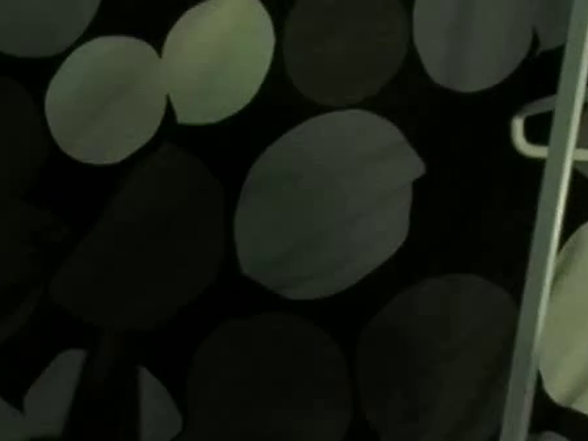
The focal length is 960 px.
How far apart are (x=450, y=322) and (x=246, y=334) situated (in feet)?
0.289

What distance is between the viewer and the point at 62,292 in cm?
40.6

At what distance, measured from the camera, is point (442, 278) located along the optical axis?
1.368ft

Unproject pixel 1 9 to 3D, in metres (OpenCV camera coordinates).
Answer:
(-0.119, -0.086, 0.388)

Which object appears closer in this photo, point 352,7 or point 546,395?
point 352,7

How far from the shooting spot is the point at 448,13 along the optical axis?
0.396 m

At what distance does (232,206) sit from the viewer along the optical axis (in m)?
0.398

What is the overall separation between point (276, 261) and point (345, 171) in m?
0.047

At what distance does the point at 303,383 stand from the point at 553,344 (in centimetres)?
10.9

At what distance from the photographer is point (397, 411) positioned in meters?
0.417

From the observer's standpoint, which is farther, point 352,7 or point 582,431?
point 582,431

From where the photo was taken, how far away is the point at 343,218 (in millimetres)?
405

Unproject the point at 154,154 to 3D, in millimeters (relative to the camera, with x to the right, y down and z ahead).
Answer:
(-58, -27, 394)

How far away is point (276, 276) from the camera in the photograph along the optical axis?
40.6cm

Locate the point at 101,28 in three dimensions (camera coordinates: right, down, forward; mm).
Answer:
(-79, -79, 394)

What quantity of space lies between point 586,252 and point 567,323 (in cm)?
3.2

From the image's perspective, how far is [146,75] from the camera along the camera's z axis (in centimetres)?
39.9

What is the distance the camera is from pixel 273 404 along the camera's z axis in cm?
41.4

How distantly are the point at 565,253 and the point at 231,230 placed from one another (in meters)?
0.148

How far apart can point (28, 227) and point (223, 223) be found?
8.8 centimetres
